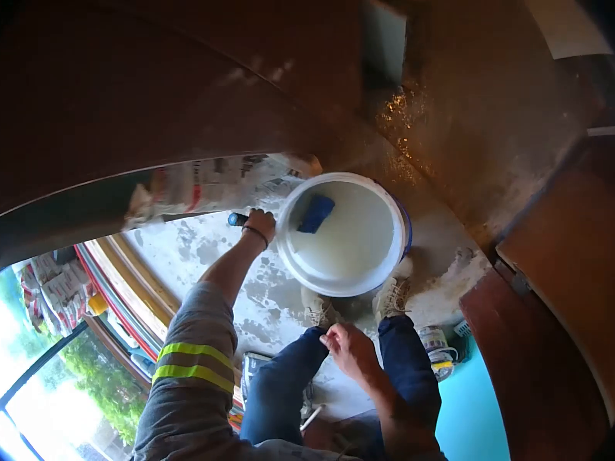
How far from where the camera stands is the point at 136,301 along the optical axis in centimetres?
107.0

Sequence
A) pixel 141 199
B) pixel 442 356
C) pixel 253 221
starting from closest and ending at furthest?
1. pixel 141 199
2. pixel 253 221
3. pixel 442 356

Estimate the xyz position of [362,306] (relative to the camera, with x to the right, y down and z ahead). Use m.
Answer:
(0.222, 0.302, 0.898)

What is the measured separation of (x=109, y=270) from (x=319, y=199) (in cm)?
137.8

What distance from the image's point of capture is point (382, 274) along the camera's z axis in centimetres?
54.5

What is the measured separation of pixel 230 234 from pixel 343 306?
0.540 meters

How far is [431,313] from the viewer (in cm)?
83.5

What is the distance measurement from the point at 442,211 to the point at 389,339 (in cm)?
45.5

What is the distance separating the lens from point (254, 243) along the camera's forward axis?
525mm

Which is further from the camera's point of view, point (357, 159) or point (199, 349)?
point (357, 159)

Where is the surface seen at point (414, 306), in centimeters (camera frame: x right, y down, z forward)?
(43.3, 30.3, 84.8)

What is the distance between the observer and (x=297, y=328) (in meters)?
1.003

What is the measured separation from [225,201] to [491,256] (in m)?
0.936

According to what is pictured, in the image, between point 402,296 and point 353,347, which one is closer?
point 353,347

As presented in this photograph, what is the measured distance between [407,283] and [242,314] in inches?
29.59

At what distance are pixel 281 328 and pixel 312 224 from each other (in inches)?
25.48

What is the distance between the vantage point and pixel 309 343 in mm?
656

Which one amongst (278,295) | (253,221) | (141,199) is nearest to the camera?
(141,199)

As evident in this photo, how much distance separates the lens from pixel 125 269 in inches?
42.01

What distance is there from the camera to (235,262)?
0.420m

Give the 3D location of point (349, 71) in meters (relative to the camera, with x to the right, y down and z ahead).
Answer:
(0.076, -0.287, 0.352)

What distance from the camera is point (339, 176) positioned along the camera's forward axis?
499 mm

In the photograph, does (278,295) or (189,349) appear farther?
(278,295)
